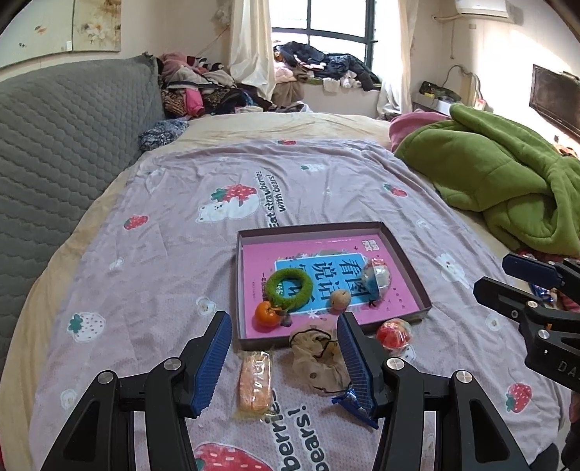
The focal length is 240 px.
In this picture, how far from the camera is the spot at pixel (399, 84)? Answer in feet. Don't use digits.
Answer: Seven feet.
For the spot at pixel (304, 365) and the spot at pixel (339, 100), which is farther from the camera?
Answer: The spot at pixel (339, 100).
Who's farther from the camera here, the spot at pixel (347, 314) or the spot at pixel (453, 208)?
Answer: The spot at pixel (453, 208).
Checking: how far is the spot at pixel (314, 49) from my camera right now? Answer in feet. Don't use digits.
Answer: Eight feet.
